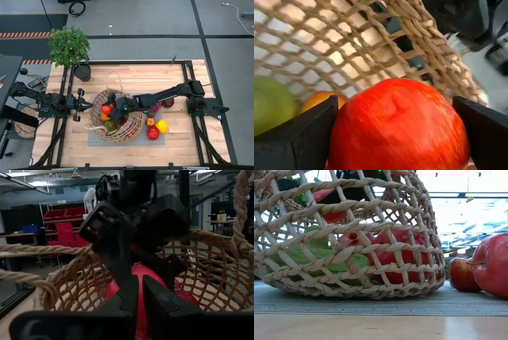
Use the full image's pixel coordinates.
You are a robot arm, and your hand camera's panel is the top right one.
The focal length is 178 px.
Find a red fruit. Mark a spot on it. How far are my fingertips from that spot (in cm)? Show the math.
Where the fingertips would meet: pixel (398, 103), depth: about 10.9 cm
Red fruit: pixel (399, 126), depth: about 7.6 cm
Forward = object depth - fingertip depth = 7.6 - 10.9 = -3.3 cm
Right of the fingertips: about -0.3 cm
Down from the fingertips: about 0.4 cm
Distance = sqrt(forward^2 + right^2 + down^2) = sqrt((-3.3)^2 + (-0.3)^2 + 0.4^2) = 3.3 cm
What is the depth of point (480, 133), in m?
0.082
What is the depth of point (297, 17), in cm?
19.0
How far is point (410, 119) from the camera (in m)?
0.078
